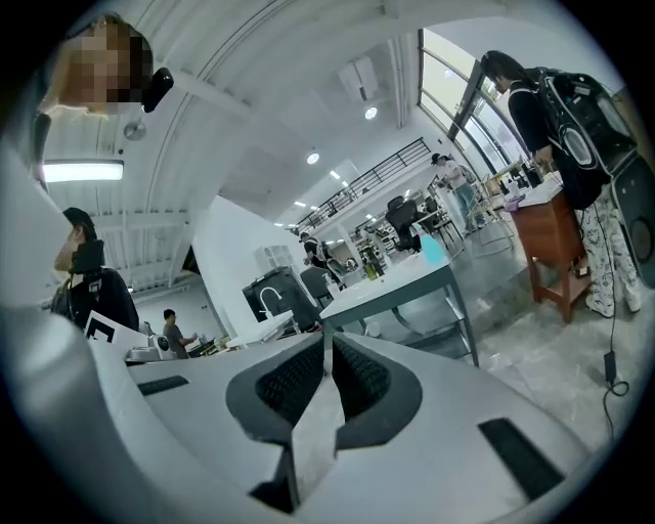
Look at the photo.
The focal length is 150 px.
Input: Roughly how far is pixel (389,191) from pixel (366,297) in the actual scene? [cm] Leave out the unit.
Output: 600.2
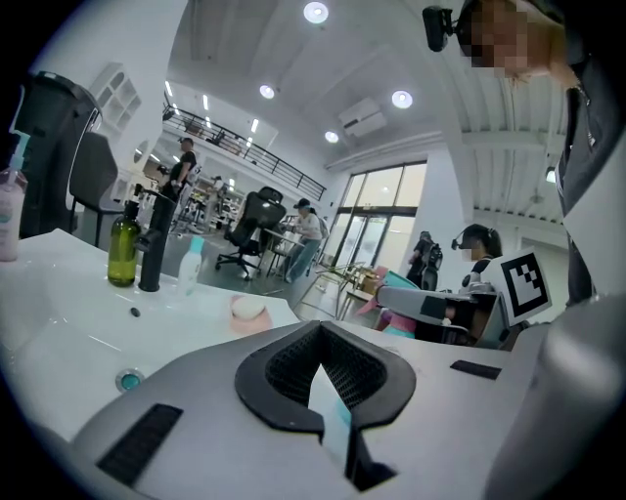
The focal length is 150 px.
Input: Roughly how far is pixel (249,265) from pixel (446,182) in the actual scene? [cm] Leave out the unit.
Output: 449.8
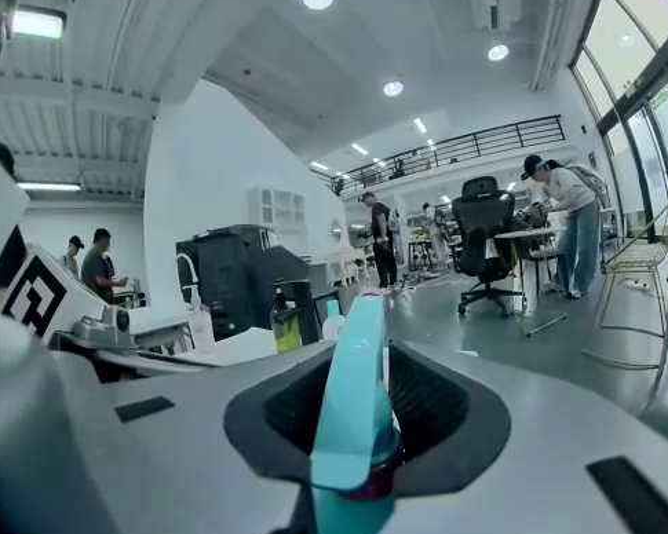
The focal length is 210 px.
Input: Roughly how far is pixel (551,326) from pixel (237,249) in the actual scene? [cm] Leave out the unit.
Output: 232.7
